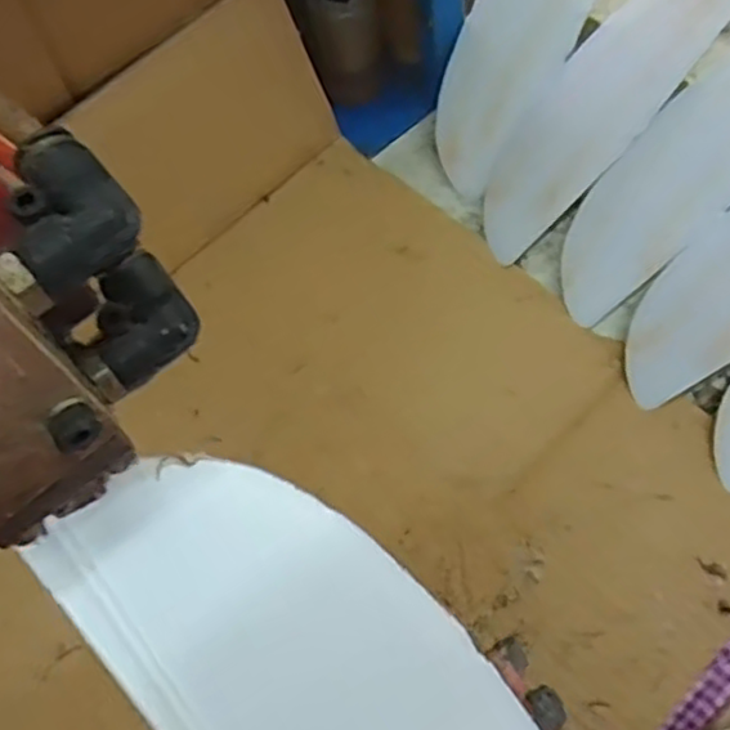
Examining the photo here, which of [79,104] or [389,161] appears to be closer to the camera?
[79,104]

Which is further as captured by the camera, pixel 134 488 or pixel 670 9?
pixel 670 9

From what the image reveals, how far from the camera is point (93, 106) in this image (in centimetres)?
47.3

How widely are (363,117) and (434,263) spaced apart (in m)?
0.154

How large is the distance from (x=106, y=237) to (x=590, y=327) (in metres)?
0.404

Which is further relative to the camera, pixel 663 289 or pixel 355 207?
pixel 355 207

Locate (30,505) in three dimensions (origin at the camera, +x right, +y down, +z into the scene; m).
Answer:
(-0.064, 0.027, 0.162)

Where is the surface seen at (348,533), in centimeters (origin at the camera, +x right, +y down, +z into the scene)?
(-0.5, 5.1, 25.3)

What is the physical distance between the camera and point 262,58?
519 millimetres

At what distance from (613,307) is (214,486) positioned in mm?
328

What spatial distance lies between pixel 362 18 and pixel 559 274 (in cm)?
22.0

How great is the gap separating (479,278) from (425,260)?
0.123 feet

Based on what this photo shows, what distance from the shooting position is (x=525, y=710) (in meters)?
0.254

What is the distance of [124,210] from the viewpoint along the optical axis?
147mm

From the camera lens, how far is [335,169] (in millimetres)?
573

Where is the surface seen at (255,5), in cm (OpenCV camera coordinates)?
(-6.7, -22.0, 49.7)

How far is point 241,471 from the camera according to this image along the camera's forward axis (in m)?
0.248

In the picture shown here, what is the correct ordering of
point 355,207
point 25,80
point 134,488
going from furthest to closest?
point 355,207 → point 25,80 → point 134,488

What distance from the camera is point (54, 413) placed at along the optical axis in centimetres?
14.8

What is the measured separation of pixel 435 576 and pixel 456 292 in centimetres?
17.6

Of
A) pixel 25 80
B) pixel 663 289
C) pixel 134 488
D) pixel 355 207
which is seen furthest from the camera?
pixel 355 207

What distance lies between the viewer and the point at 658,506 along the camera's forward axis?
45.4 cm

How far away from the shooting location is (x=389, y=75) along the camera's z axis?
2.015 feet
